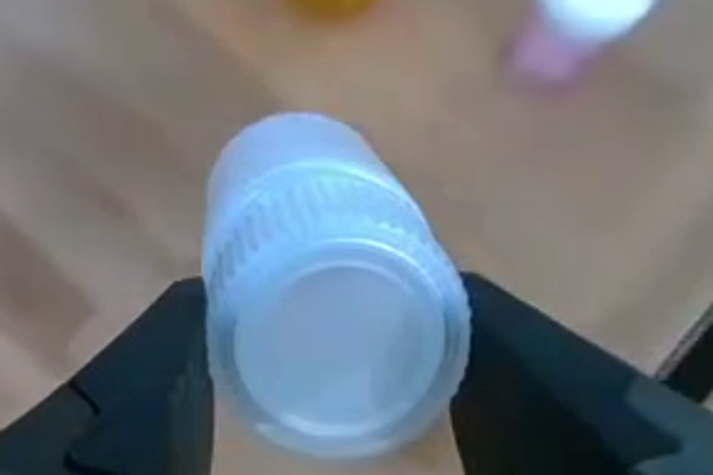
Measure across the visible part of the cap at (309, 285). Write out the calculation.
Physical size ≈ 2.9 cm
Opposite edges: (207, 285), (460, 285)
Size in the image = 460 - 207 = 253 px
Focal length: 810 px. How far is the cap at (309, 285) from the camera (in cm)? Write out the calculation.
Distance from the camera = focal length · physical size / size in the image = 810 · 2.9 / 253 = 9.3 cm
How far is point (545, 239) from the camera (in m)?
0.238
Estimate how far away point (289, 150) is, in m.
0.129
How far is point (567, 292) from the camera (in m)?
0.235
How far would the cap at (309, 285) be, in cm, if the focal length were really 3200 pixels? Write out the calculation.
Distance from the camera = focal length · physical size / size in the image = 3200 · 2.9 / 253 = 36.7 cm
